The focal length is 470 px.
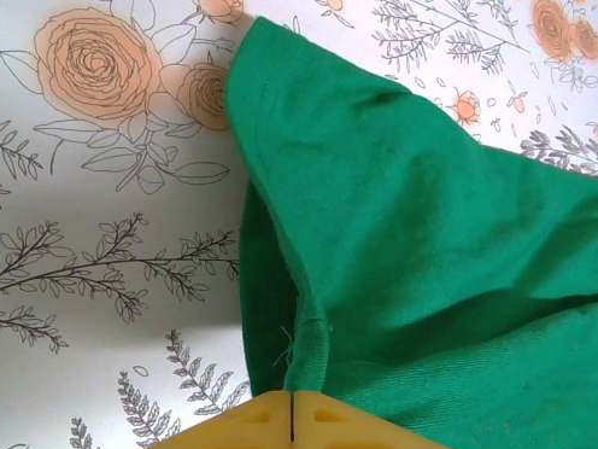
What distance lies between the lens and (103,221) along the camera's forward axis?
147 mm

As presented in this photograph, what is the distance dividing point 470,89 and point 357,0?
0.08 metres

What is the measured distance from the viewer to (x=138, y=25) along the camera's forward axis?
0.17 metres

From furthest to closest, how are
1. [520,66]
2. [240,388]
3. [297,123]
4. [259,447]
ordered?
1. [520,66]
2. [297,123]
3. [240,388]
4. [259,447]

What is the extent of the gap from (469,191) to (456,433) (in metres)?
0.11

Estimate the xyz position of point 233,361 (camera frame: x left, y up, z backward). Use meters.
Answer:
(0.023, -0.048, -0.161)

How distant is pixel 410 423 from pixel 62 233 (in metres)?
0.15

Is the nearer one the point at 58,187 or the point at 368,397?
the point at 58,187

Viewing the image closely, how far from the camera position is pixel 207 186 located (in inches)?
6.62

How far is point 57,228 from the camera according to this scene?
0.458 ft

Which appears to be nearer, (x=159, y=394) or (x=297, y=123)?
(x=159, y=394)

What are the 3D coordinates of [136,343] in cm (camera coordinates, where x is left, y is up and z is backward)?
(5.1, -3.8, -14.6)

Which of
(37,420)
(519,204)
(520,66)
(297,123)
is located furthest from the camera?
(520,66)

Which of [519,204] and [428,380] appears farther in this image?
[519,204]

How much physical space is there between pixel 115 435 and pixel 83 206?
71 mm

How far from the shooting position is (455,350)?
0.661ft

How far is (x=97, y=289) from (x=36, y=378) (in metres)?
0.03

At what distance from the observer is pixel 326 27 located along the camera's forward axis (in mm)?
212

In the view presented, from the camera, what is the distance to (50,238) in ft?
0.45

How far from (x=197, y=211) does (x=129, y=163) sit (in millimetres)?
28

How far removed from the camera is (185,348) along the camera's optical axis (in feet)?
0.50

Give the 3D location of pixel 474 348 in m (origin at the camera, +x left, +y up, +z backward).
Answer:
(-0.077, -0.054, -0.206)

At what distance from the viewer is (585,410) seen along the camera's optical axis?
250mm
